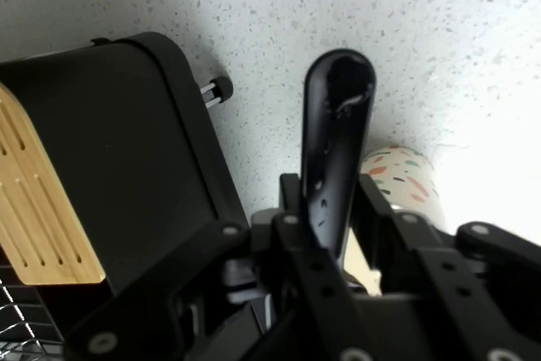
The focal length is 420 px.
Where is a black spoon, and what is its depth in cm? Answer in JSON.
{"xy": [339, 106], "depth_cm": 12.4}
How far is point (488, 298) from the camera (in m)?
0.09
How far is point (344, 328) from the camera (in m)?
0.08
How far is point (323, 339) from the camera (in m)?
0.07
